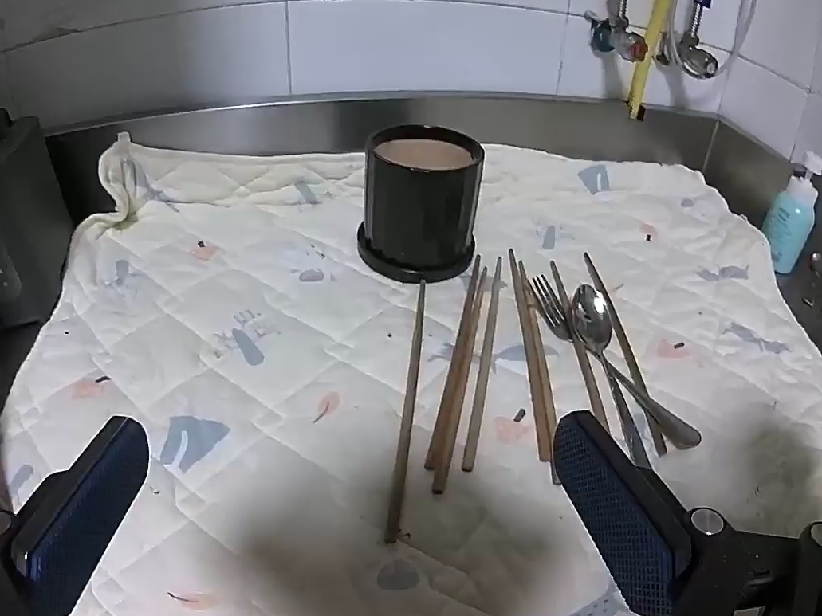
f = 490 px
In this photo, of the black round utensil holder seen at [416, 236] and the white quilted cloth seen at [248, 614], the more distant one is the black round utensil holder.
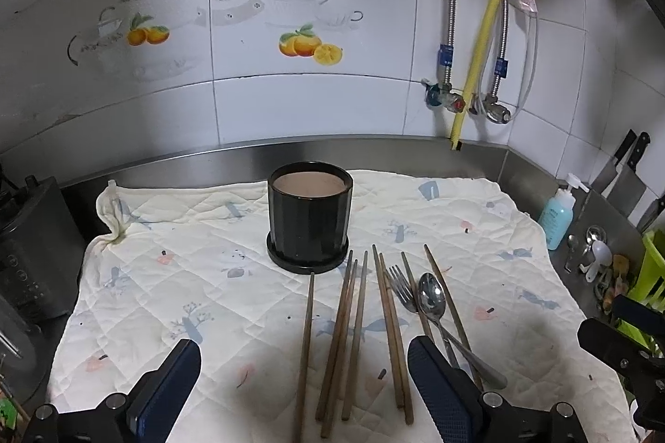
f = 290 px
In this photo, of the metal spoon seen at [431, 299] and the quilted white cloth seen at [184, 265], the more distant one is the quilted white cloth.
